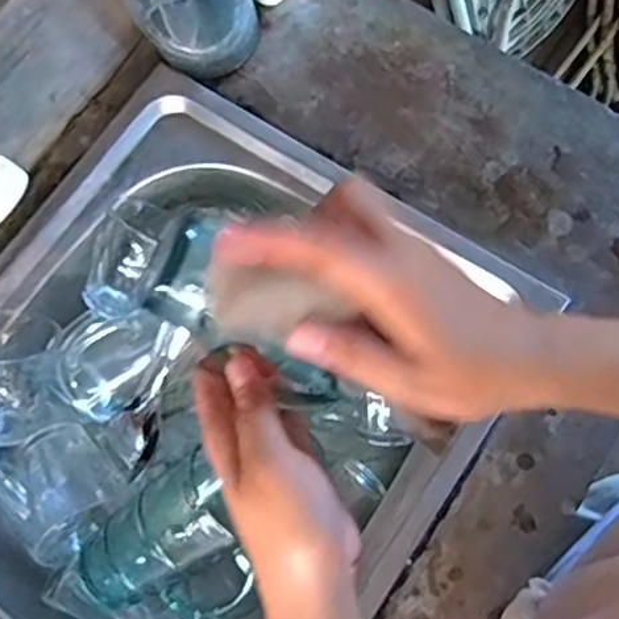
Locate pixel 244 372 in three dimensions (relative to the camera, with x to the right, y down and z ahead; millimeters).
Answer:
(-28, 28, 343)

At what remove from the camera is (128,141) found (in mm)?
648

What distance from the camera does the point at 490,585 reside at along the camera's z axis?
501mm

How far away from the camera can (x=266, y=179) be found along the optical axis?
624 mm

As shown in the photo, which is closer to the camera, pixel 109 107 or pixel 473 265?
pixel 473 265

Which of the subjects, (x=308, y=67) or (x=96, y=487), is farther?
(x=308, y=67)

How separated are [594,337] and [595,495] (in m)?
0.333

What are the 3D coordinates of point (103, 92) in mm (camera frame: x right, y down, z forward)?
(-175, -190, 671)

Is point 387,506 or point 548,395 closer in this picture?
point 548,395

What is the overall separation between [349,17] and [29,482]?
0.460 meters

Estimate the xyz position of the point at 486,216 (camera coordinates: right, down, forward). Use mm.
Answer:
(144, -74, 578)

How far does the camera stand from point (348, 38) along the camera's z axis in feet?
2.123

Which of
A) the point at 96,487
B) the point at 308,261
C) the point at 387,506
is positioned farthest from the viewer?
the point at 96,487

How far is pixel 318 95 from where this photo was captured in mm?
636

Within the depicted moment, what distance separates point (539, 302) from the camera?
546 mm

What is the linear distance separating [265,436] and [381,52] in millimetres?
431

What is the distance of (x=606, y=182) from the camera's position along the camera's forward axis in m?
0.574

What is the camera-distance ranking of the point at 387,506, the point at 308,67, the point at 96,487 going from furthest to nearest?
the point at 308,67
the point at 96,487
the point at 387,506

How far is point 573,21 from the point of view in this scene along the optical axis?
1.364 meters

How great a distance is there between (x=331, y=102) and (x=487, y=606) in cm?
41.7

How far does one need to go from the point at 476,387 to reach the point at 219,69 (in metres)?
0.428

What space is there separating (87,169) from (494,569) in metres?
0.462

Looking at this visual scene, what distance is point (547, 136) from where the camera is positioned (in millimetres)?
591
